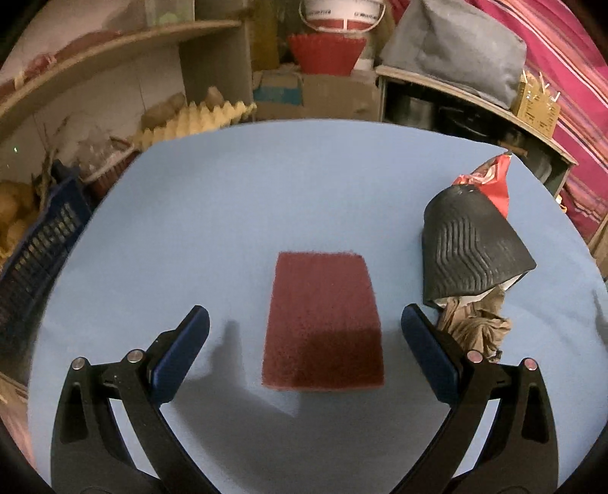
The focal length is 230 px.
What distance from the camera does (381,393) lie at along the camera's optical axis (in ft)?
0.34

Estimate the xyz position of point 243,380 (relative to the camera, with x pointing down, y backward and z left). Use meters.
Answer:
(0.076, -0.110, 0.033)

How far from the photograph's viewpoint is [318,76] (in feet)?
1.62

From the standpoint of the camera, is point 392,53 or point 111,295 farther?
point 392,53

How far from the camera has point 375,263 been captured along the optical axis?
0.16 metres

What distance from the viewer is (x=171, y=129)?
0.48 m

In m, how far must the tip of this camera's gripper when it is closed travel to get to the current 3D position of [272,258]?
0.05

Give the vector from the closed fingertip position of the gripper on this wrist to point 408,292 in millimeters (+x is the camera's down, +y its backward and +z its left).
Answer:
(-1, -13, -70)

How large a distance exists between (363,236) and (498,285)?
0.11 m

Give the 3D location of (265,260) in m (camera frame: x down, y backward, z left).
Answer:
(0.012, -0.164, 0.027)

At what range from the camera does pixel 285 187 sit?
0.22 m

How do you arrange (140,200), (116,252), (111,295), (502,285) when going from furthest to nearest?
1. (140,200)
2. (116,252)
3. (111,295)
4. (502,285)

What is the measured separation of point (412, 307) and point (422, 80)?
66.5 cm

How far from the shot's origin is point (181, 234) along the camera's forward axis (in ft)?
0.59

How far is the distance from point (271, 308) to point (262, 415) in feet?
0.20

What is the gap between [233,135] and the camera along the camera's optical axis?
298 millimetres

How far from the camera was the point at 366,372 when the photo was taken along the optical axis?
0.10m

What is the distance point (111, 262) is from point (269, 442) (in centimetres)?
19.6

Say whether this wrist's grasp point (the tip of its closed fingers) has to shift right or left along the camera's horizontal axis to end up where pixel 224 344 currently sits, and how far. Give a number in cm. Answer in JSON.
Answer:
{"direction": "left", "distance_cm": 4.7}

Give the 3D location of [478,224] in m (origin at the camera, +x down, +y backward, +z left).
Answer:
(-0.011, -0.118, -0.111)

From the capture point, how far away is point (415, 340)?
0.09 meters

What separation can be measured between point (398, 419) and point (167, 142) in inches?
17.27

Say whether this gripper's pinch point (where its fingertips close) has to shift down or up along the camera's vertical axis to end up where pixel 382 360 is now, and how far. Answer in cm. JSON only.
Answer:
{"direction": "down", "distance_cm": 2.7}

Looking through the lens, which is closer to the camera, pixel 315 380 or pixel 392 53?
pixel 315 380

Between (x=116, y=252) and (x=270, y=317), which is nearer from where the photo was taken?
(x=270, y=317)

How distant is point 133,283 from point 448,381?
206mm

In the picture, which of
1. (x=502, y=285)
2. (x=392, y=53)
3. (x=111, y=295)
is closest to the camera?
(x=502, y=285)
